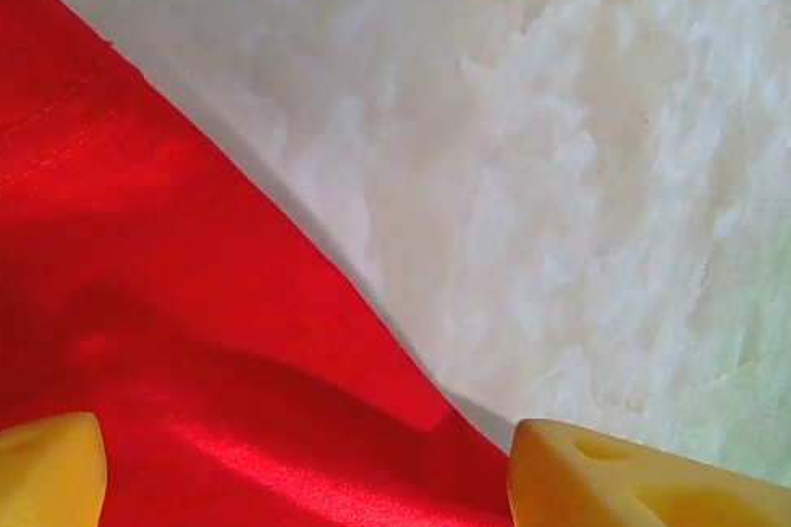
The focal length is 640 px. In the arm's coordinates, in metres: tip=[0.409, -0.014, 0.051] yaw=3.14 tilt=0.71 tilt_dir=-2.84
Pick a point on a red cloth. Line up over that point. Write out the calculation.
Red cloth: at (29, 244)
Where the gripper would land: (205, 373)
Offset right in the picture ≈ -0.027 m
Offset up in the picture ≈ 0.029 m
Picture right, in the arm's axes = (cos(yaw), sin(yaw)) = (cos(3.14), sin(3.14)) = (-1.000, 0.002)
Picture up, in the arm's axes = (-sin(yaw), cos(yaw)) = (-0.002, -1.000)
Move = offset right · picture right + offset up · picture up = -0.027 · (-1.000, 0.002) + 0.029 · (-0.002, -1.000) = (0.027, -0.029) m
Target = tip + move = (0.409, -0.014) + (0.027, -0.029) = (0.436, -0.043) m
Distance to move = √(0.027² + (-0.029)²) = 0.040 m
Already lined up (within 0.02 m)? 0.040 ≥ 0.02, so no
